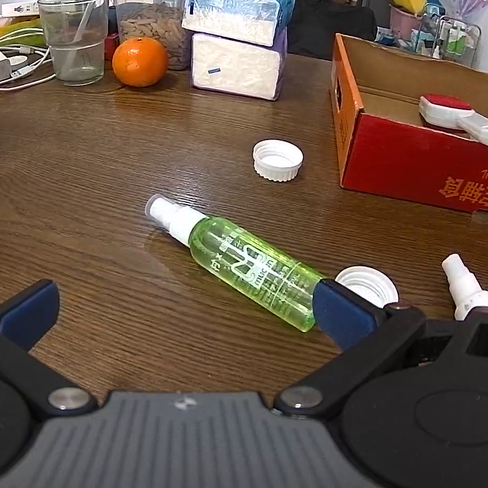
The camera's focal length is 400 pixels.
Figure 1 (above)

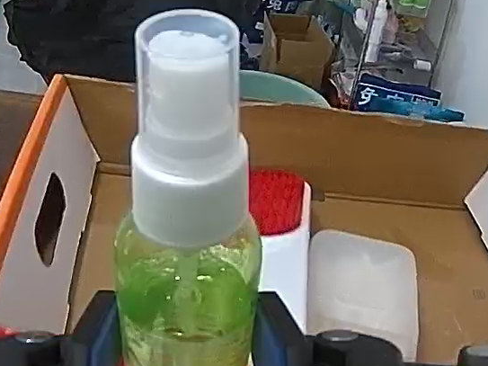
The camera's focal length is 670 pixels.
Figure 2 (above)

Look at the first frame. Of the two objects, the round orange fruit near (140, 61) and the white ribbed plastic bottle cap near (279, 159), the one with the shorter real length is the white ribbed plastic bottle cap.
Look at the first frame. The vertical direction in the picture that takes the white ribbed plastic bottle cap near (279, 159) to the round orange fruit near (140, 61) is up.
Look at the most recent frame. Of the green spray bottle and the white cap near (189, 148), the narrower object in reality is the white cap.
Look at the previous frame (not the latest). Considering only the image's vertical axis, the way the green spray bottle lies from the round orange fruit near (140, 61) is down.
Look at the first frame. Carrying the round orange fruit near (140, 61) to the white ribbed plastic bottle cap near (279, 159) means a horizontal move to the right in the frame.
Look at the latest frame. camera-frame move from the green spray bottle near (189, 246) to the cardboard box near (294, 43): 34cm right, 34cm up and 206cm forward
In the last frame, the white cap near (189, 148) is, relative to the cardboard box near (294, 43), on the left.
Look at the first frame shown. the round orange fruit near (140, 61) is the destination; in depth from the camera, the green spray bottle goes farther
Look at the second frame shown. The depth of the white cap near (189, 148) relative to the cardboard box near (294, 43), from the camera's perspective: closer.
